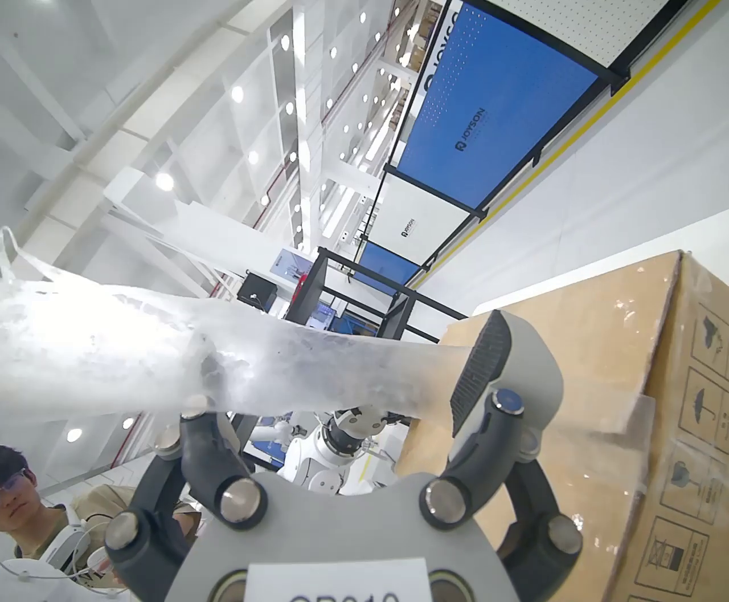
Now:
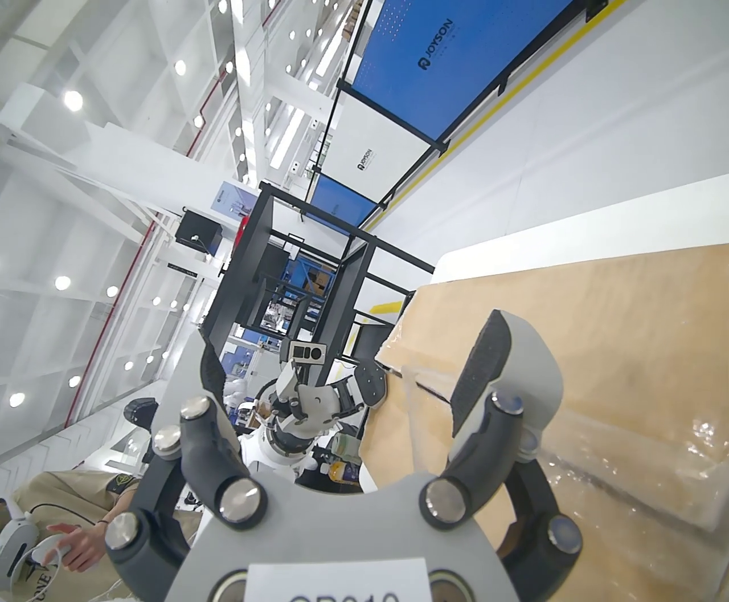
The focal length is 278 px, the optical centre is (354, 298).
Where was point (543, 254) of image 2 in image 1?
hidden
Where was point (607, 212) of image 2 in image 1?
[615, 260]
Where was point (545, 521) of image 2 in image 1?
on the gripper
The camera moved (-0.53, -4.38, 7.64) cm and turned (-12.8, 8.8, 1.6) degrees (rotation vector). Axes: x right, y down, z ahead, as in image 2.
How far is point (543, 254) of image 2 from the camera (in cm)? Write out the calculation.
Same point in image 1: hidden, so can't triangulate
Depth by eye ≈ 39.5 cm
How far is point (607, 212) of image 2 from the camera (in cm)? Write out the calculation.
Same point in image 1: (615, 260)
Lens distortion: too large to triangulate
Depth by eye ≈ 32.2 cm
